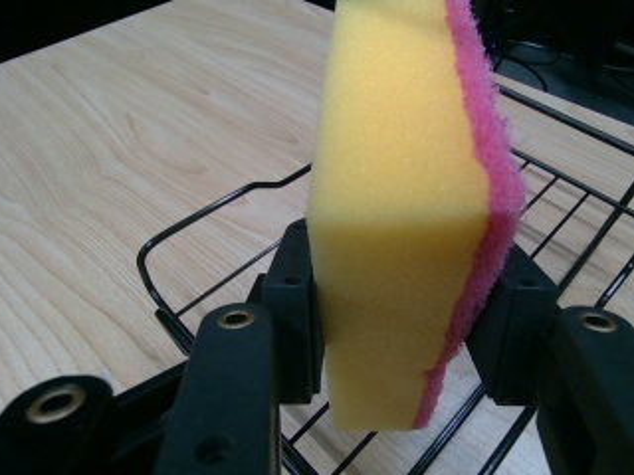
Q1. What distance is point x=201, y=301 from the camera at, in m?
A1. Around 0.226 m.

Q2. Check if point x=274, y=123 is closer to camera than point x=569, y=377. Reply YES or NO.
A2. NO.

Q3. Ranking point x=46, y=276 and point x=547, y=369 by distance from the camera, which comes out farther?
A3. Point x=46, y=276.

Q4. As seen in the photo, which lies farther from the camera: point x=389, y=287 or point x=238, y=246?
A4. Point x=238, y=246.

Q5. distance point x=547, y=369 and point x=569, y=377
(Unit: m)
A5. Around 0.011 m.

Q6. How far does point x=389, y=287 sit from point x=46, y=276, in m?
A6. Around 0.233 m.

